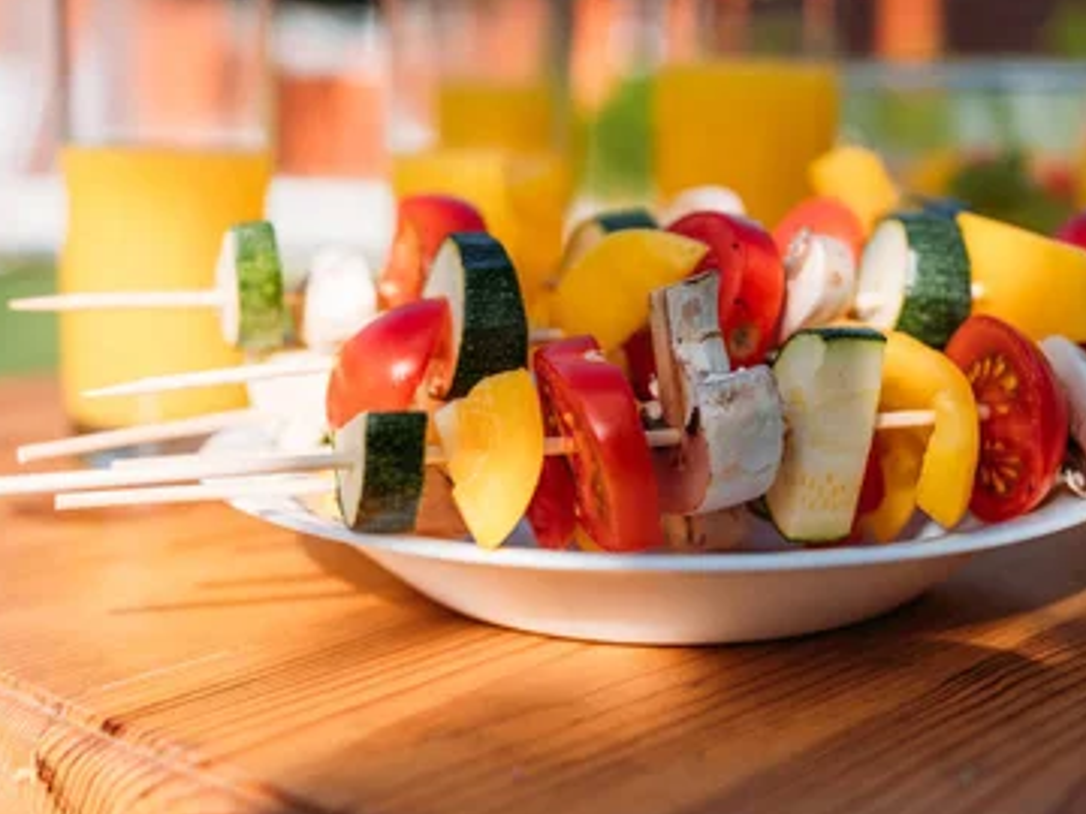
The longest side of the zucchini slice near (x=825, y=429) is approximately 4.5 centimetres.
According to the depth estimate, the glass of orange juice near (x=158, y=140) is 71.6 centimetres from the camera.
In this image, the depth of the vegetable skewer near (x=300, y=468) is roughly 50.5 centimetres.
